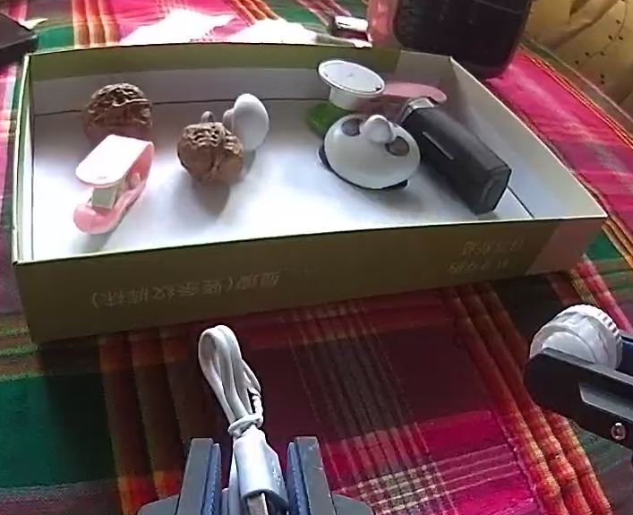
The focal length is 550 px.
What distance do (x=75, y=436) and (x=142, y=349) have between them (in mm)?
37

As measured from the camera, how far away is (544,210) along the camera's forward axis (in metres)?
0.27

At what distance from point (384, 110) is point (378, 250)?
131 millimetres

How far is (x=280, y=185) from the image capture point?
0.24 metres

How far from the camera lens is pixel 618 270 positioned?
0.882ft

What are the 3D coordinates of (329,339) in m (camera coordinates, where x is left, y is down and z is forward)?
(-0.005, 0.028, 0.189)

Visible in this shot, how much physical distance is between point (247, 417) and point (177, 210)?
11.5cm

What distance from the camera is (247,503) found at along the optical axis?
3.99 inches

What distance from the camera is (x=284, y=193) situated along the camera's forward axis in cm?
23.8

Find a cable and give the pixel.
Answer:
(247, 454)

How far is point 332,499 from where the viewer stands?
0.09m

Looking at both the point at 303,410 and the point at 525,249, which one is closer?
the point at 303,410

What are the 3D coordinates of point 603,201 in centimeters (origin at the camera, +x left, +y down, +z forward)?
(-18.1, -3.8, 31.5)

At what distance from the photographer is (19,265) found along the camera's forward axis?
133 mm

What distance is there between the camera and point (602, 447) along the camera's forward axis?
0.18m

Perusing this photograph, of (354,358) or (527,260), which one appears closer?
(354,358)

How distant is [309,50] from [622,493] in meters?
0.25

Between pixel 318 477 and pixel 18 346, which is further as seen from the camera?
pixel 18 346
